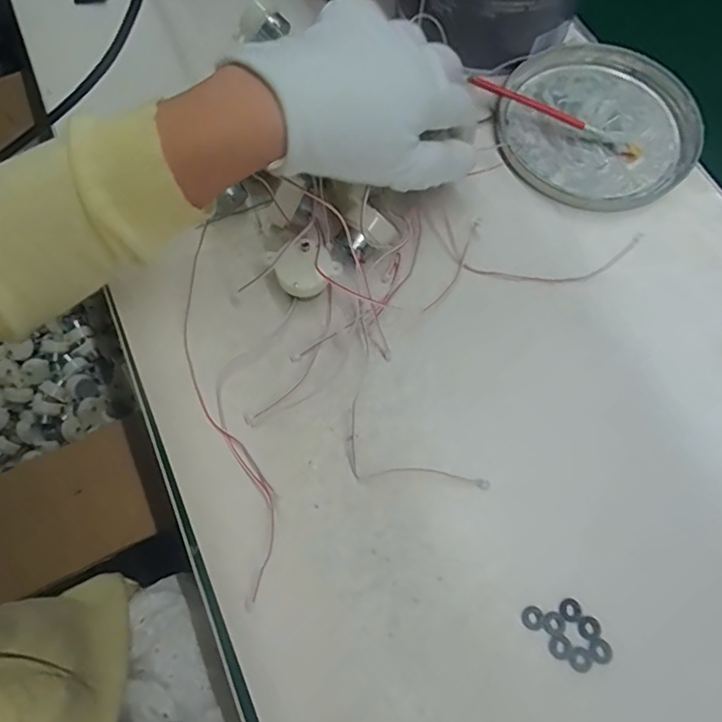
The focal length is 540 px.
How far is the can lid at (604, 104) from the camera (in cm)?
37.4
